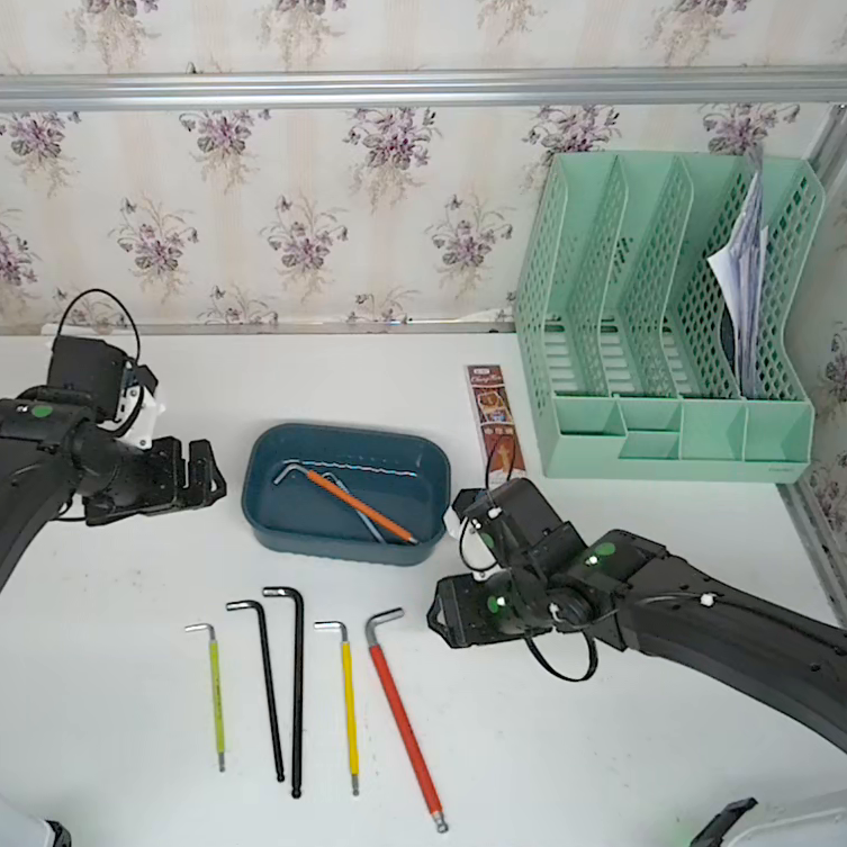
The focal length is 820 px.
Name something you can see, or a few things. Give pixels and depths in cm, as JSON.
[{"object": "red handled hex key", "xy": [406, 737], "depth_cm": 84.8}, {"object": "yellow handled hex key", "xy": [347, 663], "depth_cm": 90.2}, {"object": "orange handled hex key", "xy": [314, 475], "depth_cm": 105.0}, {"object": "long black hex key", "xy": [300, 597], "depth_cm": 94.5}, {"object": "green handled hex key", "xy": [214, 646], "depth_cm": 91.6}, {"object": "mint green file organizer", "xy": [667, 322], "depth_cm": 124.2}]
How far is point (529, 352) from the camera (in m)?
1.190
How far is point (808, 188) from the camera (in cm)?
104.3
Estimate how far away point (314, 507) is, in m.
1.035
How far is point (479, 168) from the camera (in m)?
1.087
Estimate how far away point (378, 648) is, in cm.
90.9
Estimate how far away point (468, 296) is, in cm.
124.5
